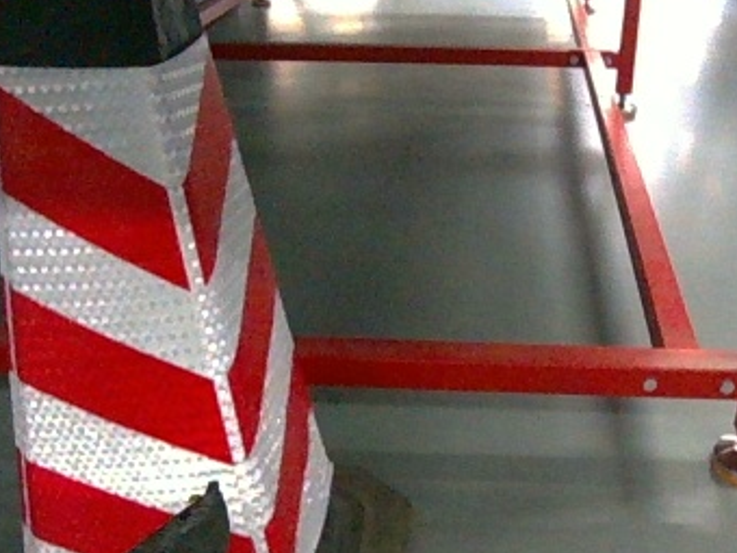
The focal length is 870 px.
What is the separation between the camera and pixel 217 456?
1.951 feet

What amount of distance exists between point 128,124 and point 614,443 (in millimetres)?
664

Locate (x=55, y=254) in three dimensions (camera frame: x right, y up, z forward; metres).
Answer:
(-0.187, 0.012, 0.552)

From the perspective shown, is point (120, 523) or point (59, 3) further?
point (120, 523)

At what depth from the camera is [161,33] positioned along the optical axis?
52.0 centimetres

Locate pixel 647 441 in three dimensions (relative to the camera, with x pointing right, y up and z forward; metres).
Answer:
(0.319, -0.189, 0.959)

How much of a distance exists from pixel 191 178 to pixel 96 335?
0.118 meters

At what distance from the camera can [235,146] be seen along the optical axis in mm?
625

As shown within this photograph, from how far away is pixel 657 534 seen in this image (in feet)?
2.729

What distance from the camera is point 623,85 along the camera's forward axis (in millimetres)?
1981

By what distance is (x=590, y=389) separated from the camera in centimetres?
86.1

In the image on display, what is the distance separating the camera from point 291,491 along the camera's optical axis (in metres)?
0.676

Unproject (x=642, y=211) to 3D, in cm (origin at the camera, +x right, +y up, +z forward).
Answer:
(37.9, 9.1, 117.7)

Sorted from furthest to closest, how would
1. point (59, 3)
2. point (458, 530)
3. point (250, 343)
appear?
point (458, 530)
point (250, 343)
point (59, 3)

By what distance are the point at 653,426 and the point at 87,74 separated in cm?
73.5

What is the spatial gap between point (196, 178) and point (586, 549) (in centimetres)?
53.2

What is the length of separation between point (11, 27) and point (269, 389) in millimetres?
286

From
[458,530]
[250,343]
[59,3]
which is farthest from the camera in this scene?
[458,530]

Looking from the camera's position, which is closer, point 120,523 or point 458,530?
point 120,523

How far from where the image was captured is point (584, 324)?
117.5 centimetres

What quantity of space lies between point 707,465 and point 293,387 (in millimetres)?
496

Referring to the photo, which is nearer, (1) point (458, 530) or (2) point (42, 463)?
(2) point (42, 463)

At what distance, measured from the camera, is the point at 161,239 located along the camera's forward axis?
542 millimetres
